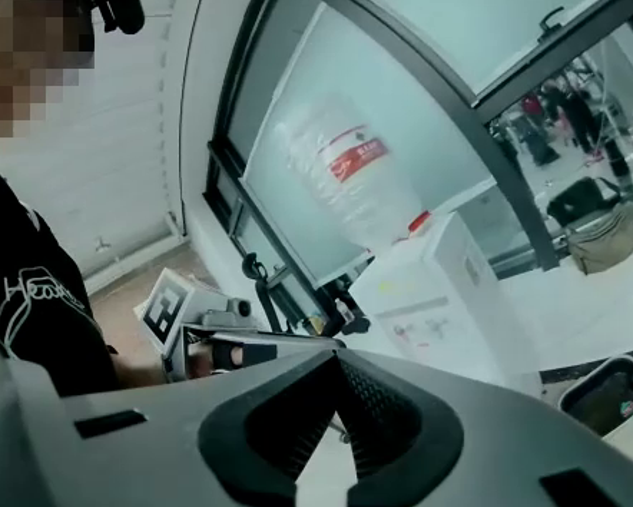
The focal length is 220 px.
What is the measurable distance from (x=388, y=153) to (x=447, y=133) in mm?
486

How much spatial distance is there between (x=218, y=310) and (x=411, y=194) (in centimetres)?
49.9

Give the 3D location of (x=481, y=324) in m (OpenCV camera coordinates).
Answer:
(0.380, 0.171, 0.410)

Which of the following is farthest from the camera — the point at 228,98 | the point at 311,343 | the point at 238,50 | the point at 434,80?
the point at 228,98

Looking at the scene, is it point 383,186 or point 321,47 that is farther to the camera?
point 321,47

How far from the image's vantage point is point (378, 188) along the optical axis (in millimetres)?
497

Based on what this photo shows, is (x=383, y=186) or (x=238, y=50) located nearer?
(x=383, y=186)

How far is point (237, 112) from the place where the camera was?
1.691 m

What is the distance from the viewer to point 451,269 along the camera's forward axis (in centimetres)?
41.6

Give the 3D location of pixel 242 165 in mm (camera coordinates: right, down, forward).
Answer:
(-737, -857, 1999)

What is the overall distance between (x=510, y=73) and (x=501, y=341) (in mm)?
862

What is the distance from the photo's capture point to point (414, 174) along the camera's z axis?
0.923 meters

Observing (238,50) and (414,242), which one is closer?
(414,242)

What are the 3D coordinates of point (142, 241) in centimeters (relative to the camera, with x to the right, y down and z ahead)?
(-269.2, -16.1, 290.0)

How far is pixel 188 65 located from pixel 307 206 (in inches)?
55.67

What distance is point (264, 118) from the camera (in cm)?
150.4

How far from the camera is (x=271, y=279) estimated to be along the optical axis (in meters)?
2.512

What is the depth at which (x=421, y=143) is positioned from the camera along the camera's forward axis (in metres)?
0.826

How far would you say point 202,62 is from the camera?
1166 mm

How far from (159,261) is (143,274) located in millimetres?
314

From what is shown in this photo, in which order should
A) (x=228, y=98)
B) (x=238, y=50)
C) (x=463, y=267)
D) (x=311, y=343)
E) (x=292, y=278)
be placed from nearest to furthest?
(x=311, y=343) → (x=463, y=267) → (x=238, y=50) → (x=228, y=98) → (x=292, y=278)

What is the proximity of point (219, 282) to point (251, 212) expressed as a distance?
5.610ft

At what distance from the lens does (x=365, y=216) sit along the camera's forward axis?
0.531m
